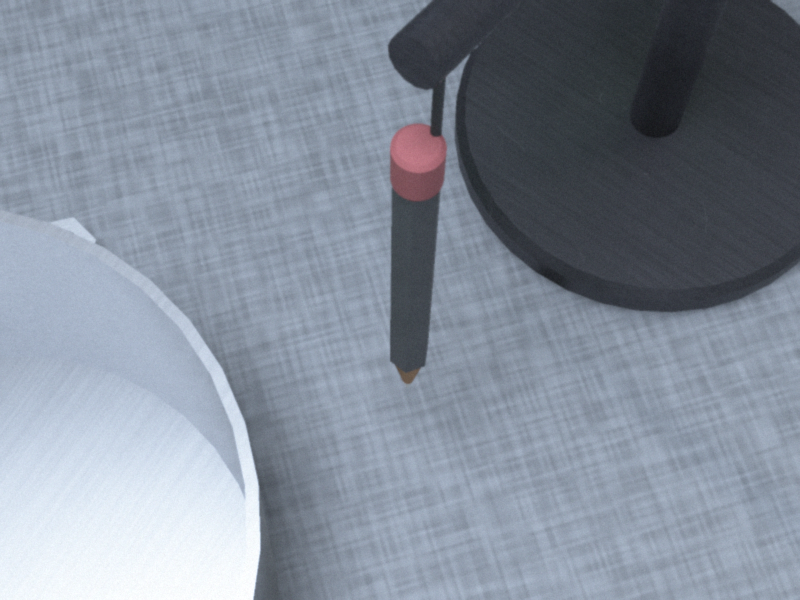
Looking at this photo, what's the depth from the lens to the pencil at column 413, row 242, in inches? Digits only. 11.0
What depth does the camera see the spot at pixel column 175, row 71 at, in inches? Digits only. 18.2
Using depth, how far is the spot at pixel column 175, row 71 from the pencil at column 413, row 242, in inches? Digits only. 8.3
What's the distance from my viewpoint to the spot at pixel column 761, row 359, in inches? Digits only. 16.7
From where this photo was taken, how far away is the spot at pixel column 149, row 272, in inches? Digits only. 17.0
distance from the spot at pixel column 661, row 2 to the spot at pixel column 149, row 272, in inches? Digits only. 7.7
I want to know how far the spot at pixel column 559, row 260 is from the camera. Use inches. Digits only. 16.6
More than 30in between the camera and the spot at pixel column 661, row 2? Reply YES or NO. NO.
